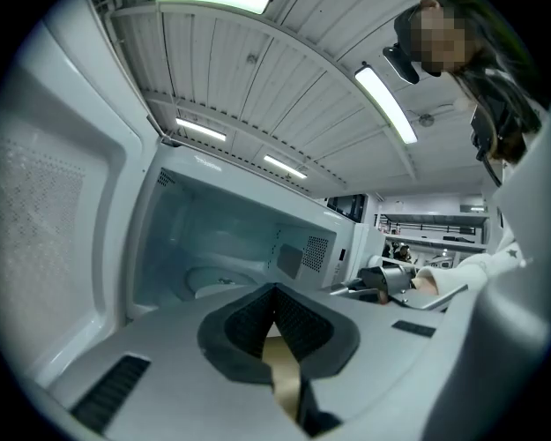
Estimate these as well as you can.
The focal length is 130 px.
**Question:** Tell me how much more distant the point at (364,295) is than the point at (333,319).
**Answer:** Approximately 8 centimeters.

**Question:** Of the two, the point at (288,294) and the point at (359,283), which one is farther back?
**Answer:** The point at (359,283).

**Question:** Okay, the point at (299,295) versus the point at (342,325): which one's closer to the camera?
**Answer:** The point at (342,325).

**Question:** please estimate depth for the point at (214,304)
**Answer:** Approximately 7 centimeters.

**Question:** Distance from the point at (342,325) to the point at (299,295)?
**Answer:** Approximately 3 centimeters.

